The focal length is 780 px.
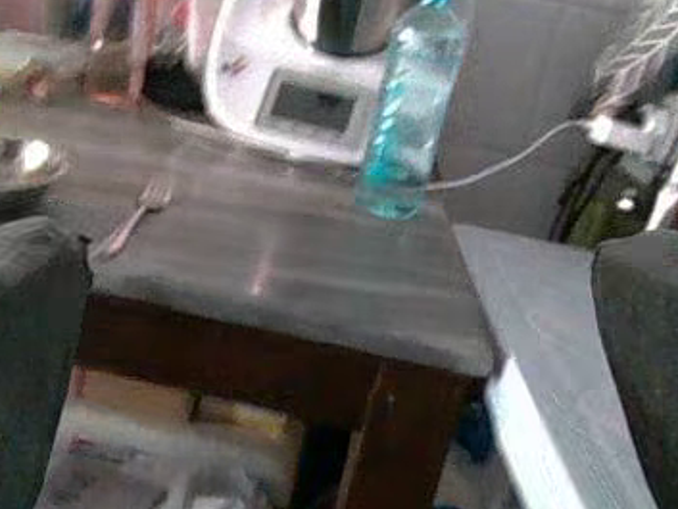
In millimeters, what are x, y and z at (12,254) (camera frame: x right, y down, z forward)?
(-35, 0, 80)

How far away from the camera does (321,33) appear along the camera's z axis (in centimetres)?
89.2

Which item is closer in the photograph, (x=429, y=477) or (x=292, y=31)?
(x=429, y=477)

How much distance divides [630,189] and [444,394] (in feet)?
1.442

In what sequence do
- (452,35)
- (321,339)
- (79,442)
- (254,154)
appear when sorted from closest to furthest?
(321,339) < (452,35) < (254,154) < (79,442)

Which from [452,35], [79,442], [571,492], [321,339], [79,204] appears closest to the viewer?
[571,492]

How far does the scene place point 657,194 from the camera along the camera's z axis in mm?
832

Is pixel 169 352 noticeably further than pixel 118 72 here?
No

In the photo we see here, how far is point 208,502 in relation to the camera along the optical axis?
96.6 centimetres

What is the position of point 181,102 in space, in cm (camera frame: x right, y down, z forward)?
(-21.4, -20.6, 103.7)

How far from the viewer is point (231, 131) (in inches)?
34.25

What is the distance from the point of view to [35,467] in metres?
0.082

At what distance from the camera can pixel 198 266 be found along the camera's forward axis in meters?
0.540

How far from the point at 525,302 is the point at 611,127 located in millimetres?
359

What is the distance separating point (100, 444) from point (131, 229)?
565 millimetres

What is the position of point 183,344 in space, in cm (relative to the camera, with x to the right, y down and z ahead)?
(-10.6, 6.1, 52.4)

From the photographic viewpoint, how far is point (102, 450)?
1.024 m

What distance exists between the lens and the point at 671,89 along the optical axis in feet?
3.093

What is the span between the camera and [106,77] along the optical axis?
0.987m

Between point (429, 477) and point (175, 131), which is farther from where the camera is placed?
point (175, 131)

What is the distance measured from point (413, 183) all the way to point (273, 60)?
26.4 centimetres

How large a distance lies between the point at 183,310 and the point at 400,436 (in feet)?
0.575

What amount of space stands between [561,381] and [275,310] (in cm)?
18.5
